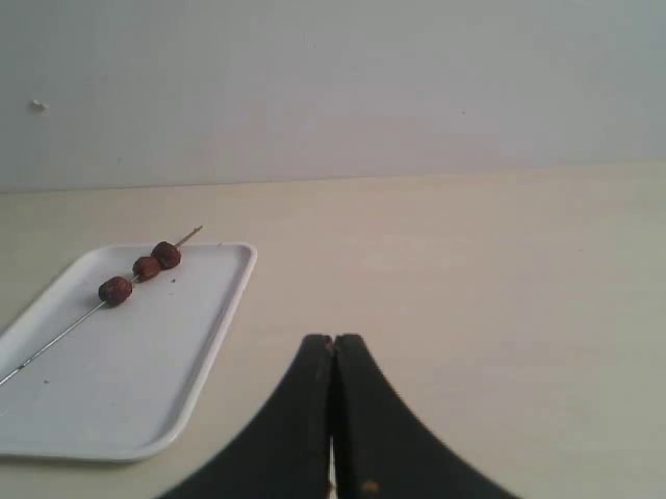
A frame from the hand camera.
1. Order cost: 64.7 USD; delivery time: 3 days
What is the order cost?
64.7 USD
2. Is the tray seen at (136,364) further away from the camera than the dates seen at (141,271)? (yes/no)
no
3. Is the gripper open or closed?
The gripper looks closed, with its fingers together.
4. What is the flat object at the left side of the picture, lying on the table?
A white tray.
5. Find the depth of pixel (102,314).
~46.3cm
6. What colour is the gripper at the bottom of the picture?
The gripper is black.
